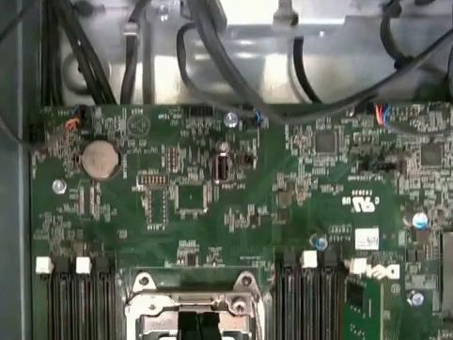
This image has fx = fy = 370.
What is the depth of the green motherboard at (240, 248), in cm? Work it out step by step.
Physical size: about 22.6 cm
Opposite edges: (32, 240), (441, 257)
Size in pixels = sqrt((441 - 32)^2 + (257 - 240)^2) = 409 px
Distance from the camera = focal length * physical size / size in pixels = 370 * 22.6 / 409 = 20.4 cm
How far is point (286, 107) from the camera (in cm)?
20.1
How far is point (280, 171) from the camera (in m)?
0.204
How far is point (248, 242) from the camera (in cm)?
20.4
